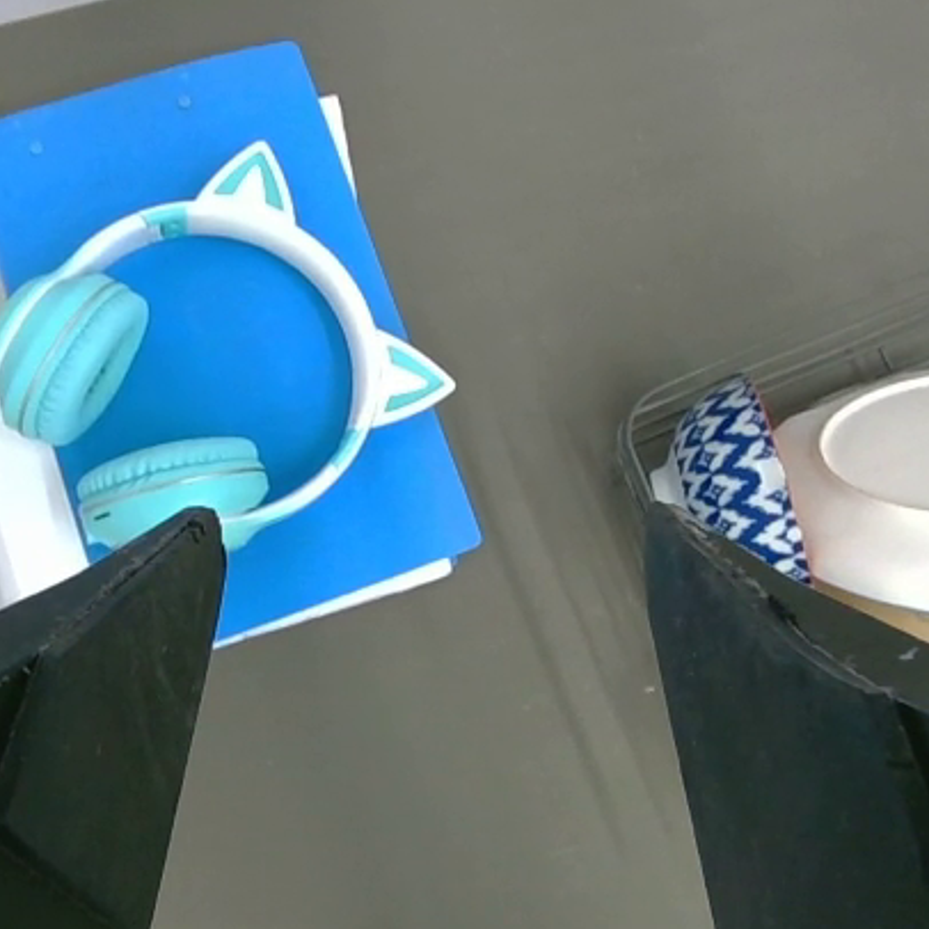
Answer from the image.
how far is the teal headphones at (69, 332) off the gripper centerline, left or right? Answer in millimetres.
Left 167 millimetres.
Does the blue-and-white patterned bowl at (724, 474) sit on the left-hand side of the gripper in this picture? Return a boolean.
False
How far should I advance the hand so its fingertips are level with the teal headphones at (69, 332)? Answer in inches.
About 8.3 inches.
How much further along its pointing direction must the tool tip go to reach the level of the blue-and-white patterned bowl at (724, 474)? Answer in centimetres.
About 14.7 centimetres.
